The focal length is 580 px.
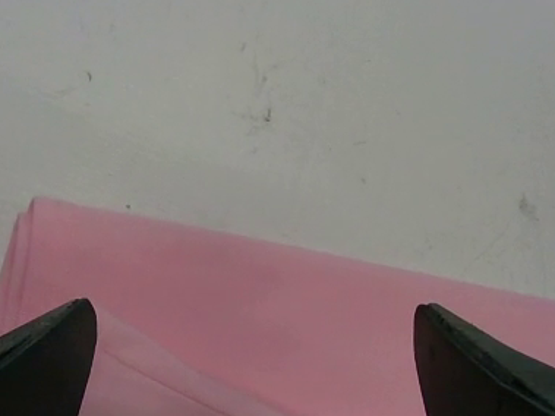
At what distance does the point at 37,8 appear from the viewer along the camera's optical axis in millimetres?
291

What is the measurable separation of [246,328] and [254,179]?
0.080 m

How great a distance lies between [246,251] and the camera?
0.975 feet

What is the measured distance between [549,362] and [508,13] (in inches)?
10.18

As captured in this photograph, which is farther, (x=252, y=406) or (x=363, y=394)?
(x=363, y=394)

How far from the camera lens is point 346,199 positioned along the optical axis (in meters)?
0.332

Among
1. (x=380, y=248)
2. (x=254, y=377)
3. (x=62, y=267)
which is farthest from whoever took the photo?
(x=380, y=248)

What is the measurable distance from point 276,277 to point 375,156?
0.103m

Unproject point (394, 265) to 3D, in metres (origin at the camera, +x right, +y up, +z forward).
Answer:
(0.068, -0.034, 0.332)

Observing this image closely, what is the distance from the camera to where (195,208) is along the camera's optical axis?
0.293 m

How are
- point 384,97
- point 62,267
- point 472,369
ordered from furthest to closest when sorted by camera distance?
1. point 384,97
2. point 62,267
3. point 472,369

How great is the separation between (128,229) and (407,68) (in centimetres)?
21.6

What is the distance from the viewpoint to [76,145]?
278mm

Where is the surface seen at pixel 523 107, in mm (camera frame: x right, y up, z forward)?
(177, 72, 419)

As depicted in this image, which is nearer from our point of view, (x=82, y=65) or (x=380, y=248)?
(x=82, y=65)

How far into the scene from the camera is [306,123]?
13.26 inches

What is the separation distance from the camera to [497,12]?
43.8cm

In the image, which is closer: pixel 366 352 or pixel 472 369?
pixel 472 369

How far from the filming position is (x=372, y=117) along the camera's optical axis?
358 millimetres

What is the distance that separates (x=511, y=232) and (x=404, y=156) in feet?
0.298

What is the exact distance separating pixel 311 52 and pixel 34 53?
15.7cm

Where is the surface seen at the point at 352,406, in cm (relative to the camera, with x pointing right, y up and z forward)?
(3.9, -10.4, 29.4)

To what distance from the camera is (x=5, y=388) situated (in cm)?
9.8
